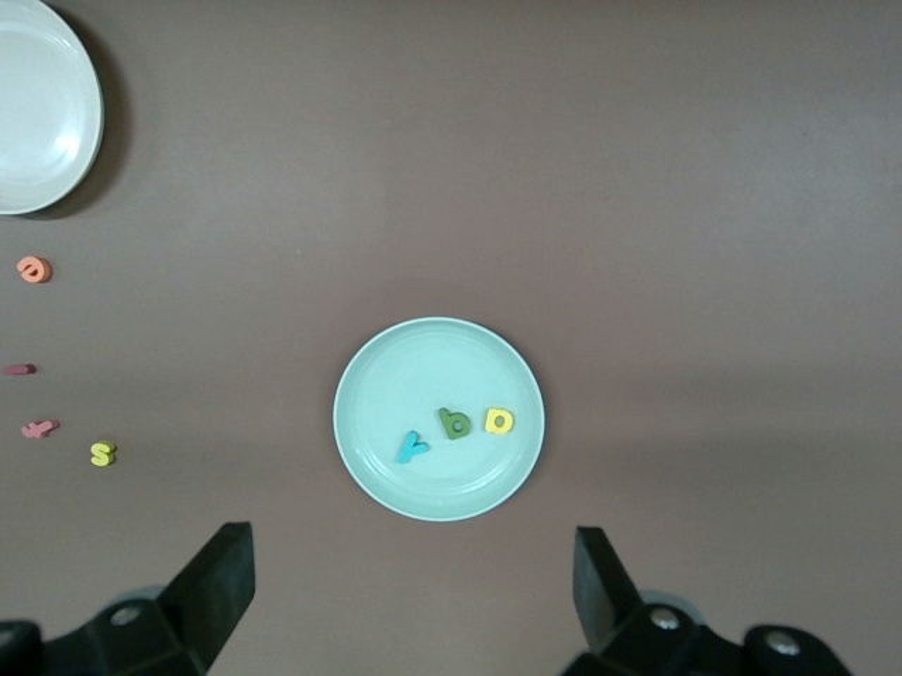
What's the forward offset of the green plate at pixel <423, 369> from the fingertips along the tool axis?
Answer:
Around 14.2 in.
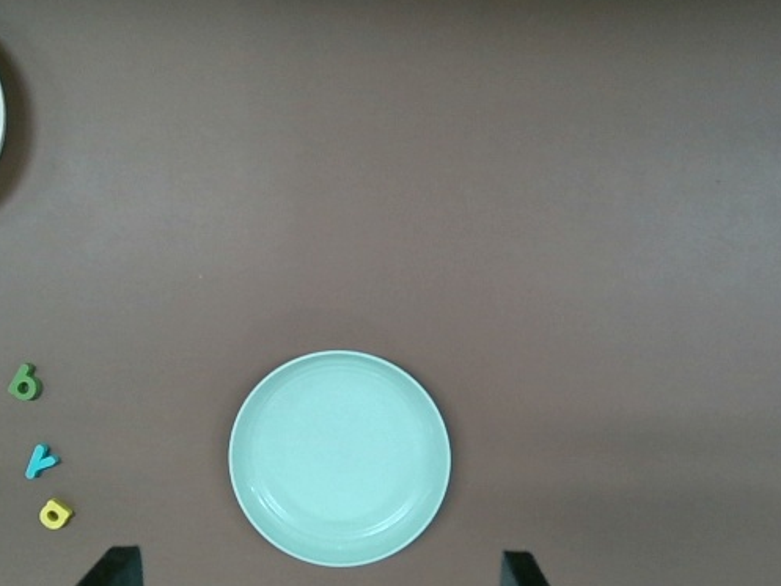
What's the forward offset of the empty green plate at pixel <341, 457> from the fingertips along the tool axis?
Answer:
Around 15.3 in.
